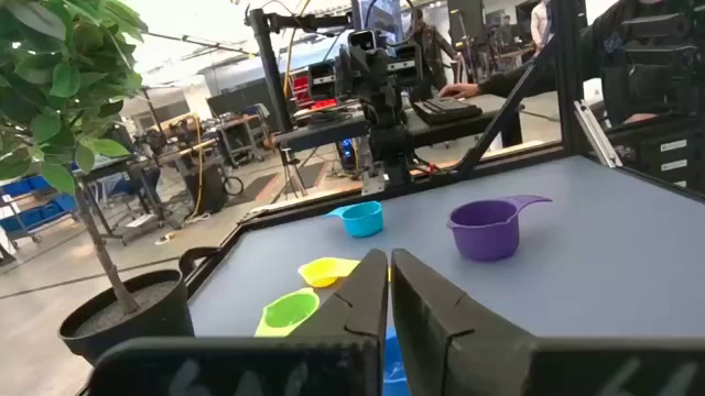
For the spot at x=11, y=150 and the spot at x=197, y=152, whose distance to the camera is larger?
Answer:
The spot at x=197, y=152 is the more distant one.
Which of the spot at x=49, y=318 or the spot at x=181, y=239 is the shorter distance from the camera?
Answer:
The spot at x=49, y=318, I think.
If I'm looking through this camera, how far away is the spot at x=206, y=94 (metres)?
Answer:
It's 5.05 meters away.
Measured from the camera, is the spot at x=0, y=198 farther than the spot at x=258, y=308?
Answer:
yes
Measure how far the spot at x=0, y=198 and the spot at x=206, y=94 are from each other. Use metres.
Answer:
3.45 meters
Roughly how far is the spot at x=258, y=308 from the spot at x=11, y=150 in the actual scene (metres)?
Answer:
It comes to 0.31 meters.
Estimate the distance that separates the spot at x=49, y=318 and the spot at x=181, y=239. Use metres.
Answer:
It's about 1.37 meters.
